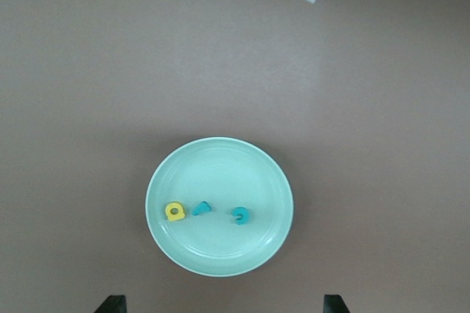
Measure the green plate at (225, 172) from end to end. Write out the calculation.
True size ≈ 19.7 cm
Opposite edges: (146, 206), (292, 206)
Size in pixels = 292 − 146 = 146 px
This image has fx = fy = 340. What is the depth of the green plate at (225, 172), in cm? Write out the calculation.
Distance from the camera = focal length × true size ÷ size in pixels = 340 × 19.7 ÷ 146 = 45.9 cm
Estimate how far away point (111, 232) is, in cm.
48.1
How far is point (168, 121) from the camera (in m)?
0.451
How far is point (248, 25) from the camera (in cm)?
43.0
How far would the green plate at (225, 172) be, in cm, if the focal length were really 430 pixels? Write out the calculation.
Distance from the camera = focal length × true size ÷ size in pixels = 430 × 19.7 ÷ 146 = 58.0 cm
